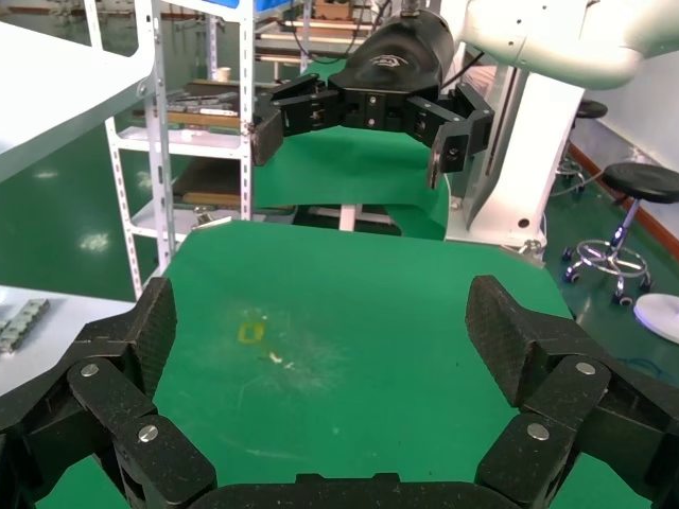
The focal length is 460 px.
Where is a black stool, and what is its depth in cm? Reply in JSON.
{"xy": [647, 182], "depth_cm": 283.4}
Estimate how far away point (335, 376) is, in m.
0.619
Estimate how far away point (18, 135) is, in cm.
43.1
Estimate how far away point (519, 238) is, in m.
2.913
